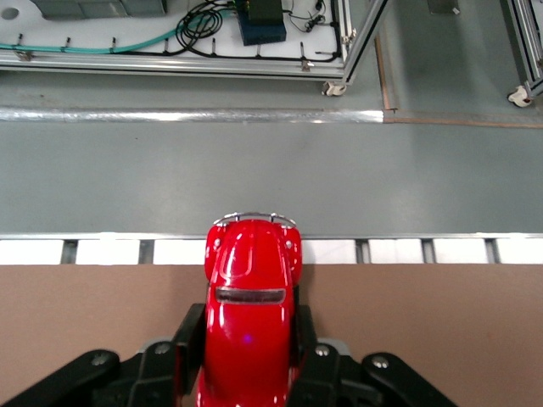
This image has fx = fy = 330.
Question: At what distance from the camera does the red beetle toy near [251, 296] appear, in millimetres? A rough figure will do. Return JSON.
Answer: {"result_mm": 132}

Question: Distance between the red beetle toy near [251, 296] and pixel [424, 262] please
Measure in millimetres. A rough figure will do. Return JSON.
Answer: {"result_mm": 113}

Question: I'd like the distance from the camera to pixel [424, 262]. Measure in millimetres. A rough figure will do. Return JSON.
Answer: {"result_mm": 190}

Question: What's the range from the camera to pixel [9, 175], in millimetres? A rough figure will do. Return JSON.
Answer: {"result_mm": 928}

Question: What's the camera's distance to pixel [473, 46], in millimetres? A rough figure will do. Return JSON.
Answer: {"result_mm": 1191}

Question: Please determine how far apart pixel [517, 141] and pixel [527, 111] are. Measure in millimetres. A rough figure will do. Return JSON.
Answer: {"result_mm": 132}

